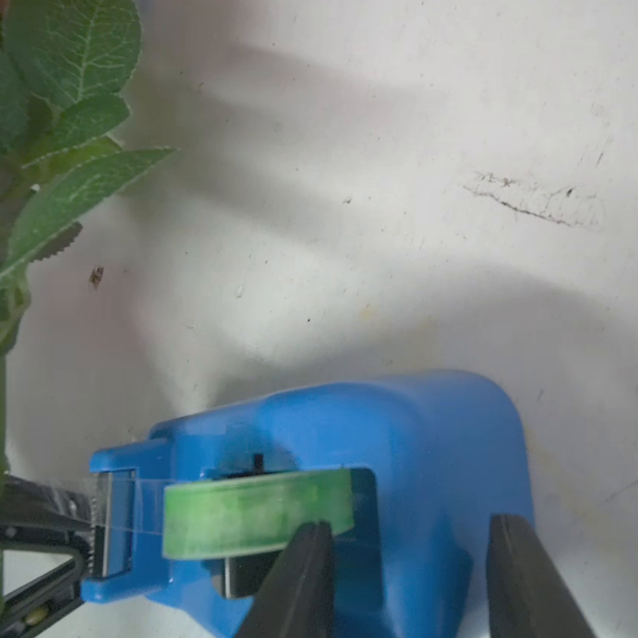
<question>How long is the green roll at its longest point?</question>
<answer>3.6 cm</answer>
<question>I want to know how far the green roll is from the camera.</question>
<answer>9.0 cm</answer>
